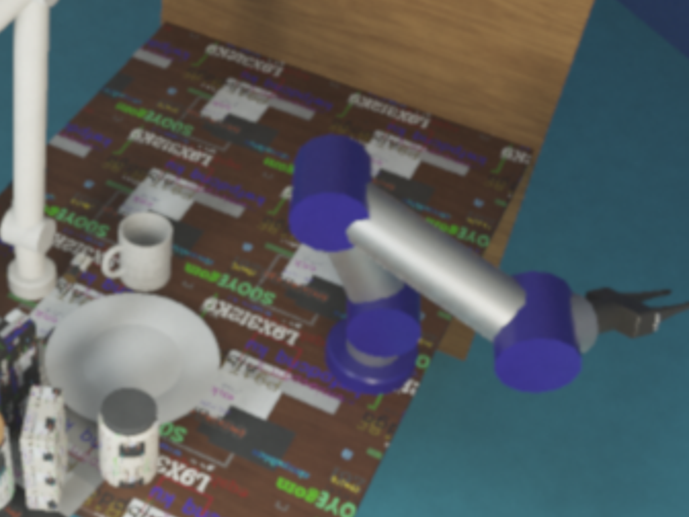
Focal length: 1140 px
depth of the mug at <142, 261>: 1.77 m
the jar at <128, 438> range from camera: 1.47 m
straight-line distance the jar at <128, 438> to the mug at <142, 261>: 0.38 m
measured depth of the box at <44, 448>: 1.41 m
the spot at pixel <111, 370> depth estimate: 1.69 m
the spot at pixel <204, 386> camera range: 1.69 m
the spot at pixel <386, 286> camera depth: 1.63 m
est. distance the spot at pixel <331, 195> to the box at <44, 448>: 0.49 m
